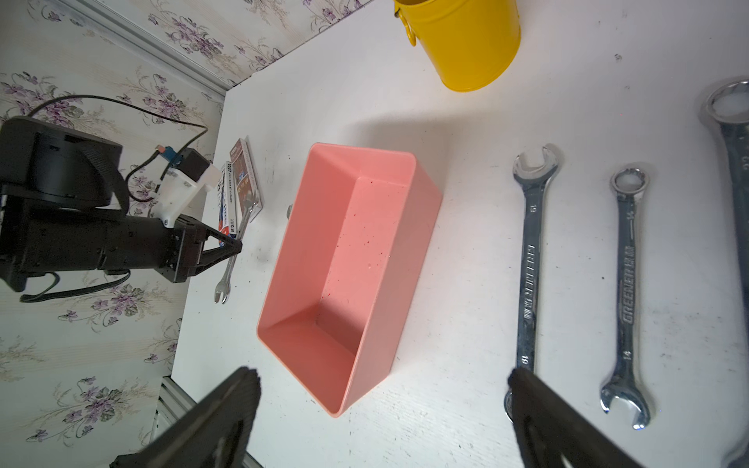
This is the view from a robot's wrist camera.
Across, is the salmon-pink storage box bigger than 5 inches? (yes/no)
yes

